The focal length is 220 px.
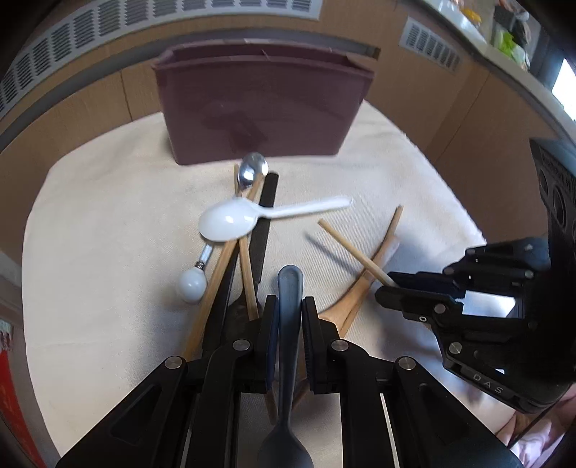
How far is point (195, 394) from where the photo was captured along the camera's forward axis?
62 mm

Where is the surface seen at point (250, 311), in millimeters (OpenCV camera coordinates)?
(-23, 42, 130)

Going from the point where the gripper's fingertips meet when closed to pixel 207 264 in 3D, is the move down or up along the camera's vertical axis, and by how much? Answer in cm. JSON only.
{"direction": "up", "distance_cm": 2.0}

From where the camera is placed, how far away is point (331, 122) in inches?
7.27

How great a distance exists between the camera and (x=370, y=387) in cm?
5.5

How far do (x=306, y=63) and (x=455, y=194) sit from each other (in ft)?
2.489

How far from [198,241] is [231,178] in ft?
0.223

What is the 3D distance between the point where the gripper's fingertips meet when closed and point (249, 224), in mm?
58

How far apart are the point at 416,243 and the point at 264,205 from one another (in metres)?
0.144

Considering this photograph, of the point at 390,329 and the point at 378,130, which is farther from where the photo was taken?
the point at 378,130

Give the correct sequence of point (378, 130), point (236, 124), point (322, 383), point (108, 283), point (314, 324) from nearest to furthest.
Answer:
point (322, 383), point (314, 324), point (108, 283), point (236, 124), point (378, 130)

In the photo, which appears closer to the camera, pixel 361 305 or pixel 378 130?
pixel 361 305

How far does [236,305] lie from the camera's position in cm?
13.6

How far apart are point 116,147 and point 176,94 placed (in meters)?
0.156

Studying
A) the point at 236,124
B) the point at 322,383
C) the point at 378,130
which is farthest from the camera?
the point at 378,130

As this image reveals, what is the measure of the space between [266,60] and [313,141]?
0.327ft

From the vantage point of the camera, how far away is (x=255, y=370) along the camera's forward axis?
0.226 ft

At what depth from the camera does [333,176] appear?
21.1cm

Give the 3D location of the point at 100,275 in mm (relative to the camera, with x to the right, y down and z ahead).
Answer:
(-150, 26, 127)

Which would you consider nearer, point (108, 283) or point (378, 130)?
point (108, 283)

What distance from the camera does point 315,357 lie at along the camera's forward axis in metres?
0.074

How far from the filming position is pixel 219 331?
12.3 cm

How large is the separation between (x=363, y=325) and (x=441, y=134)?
0.775m

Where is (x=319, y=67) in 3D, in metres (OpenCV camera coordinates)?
(0.023, -0.134, 0.128)

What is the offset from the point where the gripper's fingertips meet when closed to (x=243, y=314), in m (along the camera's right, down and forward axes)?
(-0.028, 0.010, 0.003)

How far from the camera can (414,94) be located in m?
0.400

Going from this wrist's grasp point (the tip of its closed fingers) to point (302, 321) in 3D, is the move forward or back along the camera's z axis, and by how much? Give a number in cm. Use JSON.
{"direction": "back", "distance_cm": 2.3}
